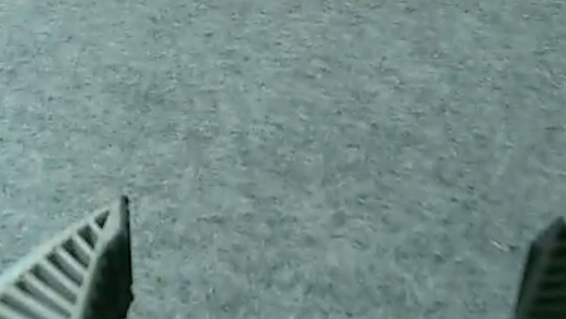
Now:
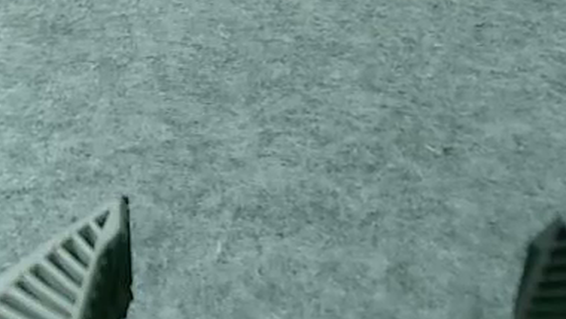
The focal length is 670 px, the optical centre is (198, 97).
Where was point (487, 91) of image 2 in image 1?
[556, 194]
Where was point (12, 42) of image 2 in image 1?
[109, 107]
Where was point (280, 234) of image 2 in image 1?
[349, 314]
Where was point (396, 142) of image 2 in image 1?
[464, 235]
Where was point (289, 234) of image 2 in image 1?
[357, 315]
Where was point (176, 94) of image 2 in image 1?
[257, 170]
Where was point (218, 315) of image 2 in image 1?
out of view
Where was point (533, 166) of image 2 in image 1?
out of view
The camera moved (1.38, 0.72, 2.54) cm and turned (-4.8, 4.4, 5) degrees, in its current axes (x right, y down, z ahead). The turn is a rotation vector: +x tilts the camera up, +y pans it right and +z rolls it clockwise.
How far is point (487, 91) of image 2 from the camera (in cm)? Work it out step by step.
Same point in image 1: (556, 194)
Lens distortion: small
With the camera's turn undone = (556, 194) rotated by (4.8, -4.4, -5) degrees = (495, 107)
Shift in y = 107 - 91 = 16 px
Pixels from centre = 107 - 97 = 10 px
Depth = (focal length * move down - pixels from centre * move ahead) / shift = (670 * 0.72 - 10 * 2.54) / 16 = (482.4 - 25.4) / 16 = 457 / 16 = 28.6 cm
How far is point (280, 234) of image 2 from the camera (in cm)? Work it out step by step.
Same point in image 1: (349, 314)
Lens distortion: small
With the camera's turn undone = (349, 314) rotated by (4.8, -4.4, -5) degrees = (308, 240)
Shift in x = 308 - 280 = 28 px
Pixels from centre = 308 - 198 = 110 px
Depth = (focal length * move right - pixels from centre * move ahead) / shift = (670 * 1.38 - 110 * 2.54) / 28 = (924.6 - 279.4) / 28 = 645.2 / 28 = 23.0 cm
